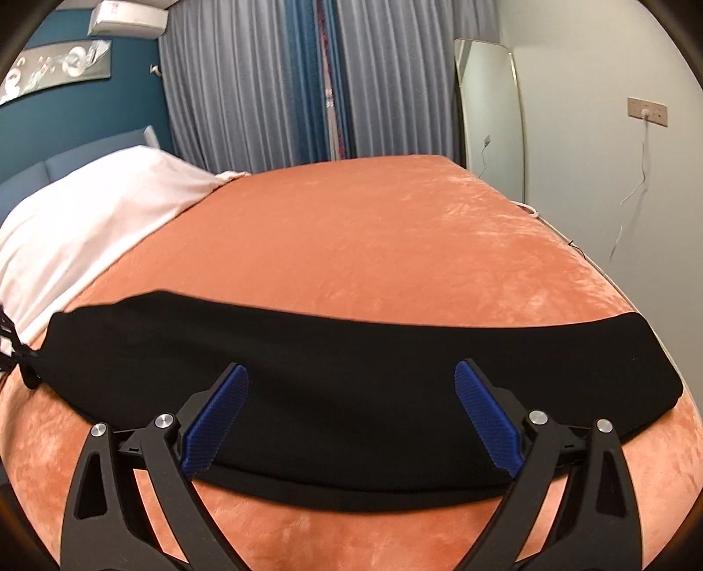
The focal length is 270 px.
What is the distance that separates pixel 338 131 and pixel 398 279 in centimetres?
183.1

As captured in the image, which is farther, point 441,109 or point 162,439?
point 441,109

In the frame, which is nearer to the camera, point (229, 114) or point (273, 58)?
point (273, 58)

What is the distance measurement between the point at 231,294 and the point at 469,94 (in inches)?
135.97

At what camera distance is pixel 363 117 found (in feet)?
5.618

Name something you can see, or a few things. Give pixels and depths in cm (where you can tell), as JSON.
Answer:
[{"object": "orange bed cover", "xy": [374, 229], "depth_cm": 49.9}, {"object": "tall mirror", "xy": [488, 110]}]

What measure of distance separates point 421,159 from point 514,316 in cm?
120.3

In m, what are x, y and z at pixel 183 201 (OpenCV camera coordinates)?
(-0.737, -0.370, 1.006)

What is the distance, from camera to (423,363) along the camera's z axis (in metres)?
0.220

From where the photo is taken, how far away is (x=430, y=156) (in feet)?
4.305

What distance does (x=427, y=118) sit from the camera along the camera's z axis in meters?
1.649

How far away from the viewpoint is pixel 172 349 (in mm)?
262

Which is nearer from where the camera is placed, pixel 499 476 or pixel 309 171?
pixel 499 476

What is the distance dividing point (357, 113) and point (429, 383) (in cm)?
200.0

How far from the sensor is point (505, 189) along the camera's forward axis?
2130mm

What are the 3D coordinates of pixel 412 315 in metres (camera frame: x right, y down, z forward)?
(0.067, 0.032, 0.282)

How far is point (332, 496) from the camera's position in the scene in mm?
136

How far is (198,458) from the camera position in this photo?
6.2cm
